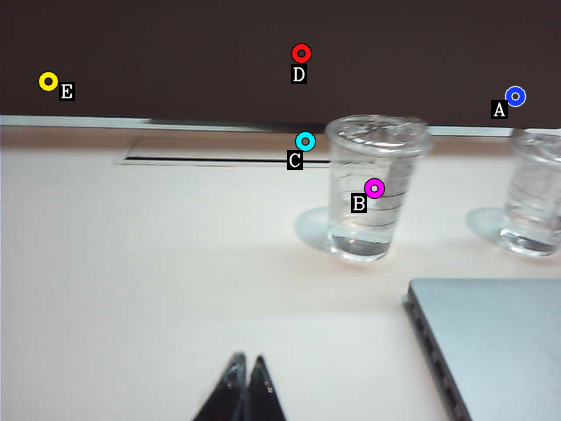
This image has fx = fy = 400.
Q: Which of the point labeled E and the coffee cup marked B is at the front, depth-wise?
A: coffee cup marked B
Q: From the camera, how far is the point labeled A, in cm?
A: 70.9
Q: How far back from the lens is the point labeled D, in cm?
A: 64.2
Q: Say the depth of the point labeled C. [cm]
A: 69.9
